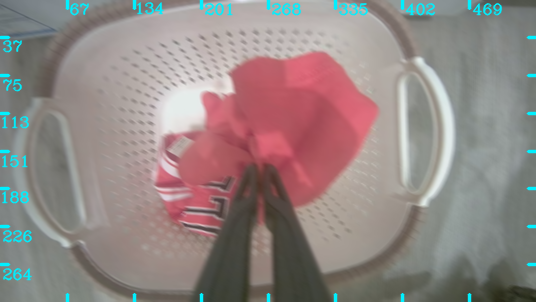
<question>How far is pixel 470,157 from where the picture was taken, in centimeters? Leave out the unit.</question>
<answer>37.5</answer>
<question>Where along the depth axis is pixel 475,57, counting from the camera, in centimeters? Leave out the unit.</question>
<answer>35.8</answer>
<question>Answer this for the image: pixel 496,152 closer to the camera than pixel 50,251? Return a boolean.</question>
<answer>false</answer>
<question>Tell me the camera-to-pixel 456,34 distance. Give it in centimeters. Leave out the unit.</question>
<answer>34.8</answer>
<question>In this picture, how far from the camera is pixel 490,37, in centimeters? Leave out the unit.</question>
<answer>35.8</answer>
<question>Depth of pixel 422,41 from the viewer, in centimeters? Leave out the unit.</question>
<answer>34.2</answer>
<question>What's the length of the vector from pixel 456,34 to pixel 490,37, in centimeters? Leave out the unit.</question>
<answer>8.4</answer>
